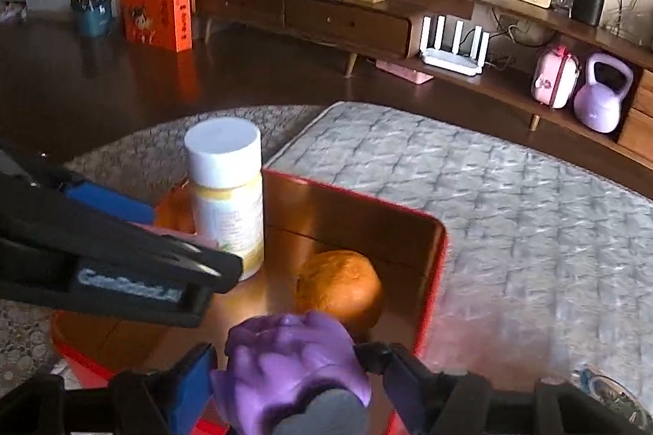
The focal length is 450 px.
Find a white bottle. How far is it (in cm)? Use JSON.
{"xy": [222, 148], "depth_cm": 23.7}
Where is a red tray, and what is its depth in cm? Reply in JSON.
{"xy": [309, 219], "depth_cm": 32.6}
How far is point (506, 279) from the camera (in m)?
0.326
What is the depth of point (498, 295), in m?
0.314
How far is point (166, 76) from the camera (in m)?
1.806
